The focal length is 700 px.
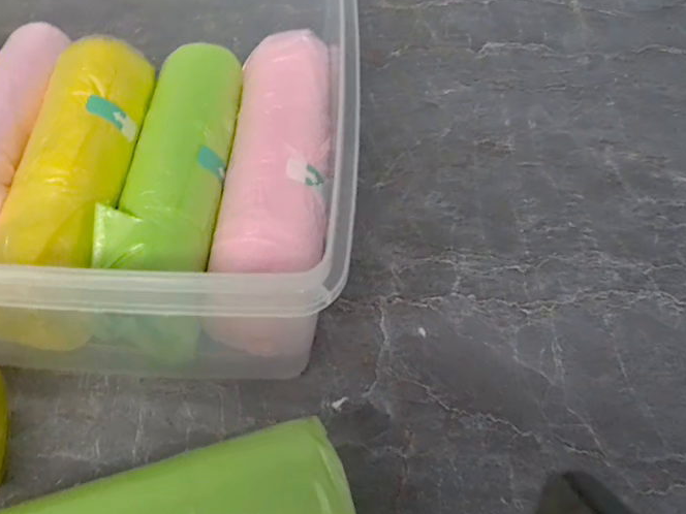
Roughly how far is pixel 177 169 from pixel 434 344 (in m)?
0.13

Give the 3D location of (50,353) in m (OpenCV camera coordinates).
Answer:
(-0.125, 0.038, 0.284)

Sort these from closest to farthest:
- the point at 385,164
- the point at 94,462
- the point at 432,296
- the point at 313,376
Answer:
the point at 94,462, the point at 313,376, the point at 432,296, the point at 385,164

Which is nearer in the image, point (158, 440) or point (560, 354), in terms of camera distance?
point (158, 440)

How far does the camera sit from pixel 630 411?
1.042 feet

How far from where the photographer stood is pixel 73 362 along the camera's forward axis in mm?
293

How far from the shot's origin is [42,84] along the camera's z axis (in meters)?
0.33

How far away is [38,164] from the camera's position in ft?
0.95

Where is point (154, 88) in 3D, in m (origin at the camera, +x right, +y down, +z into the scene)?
(-0.098, -0.081, 0.341)

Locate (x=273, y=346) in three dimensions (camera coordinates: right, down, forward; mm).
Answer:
(-29, 31, 274)

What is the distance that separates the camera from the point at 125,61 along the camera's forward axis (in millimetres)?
327

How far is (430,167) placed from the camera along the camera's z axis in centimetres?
37.5

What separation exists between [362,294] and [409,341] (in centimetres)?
2.8

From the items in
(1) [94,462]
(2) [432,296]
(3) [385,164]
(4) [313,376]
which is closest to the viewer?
(1) [94,462]

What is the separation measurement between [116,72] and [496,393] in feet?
0.71

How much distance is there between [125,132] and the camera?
31.4cm

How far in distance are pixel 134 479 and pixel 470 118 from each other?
247 millimetres

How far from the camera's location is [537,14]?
43.8 centimetres

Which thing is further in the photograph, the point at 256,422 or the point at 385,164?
the point at 385,164

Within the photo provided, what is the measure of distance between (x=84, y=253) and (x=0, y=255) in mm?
35

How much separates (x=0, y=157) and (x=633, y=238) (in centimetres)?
29.7

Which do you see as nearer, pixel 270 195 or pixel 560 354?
pixel 270 195

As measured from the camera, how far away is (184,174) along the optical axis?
30.5 cm
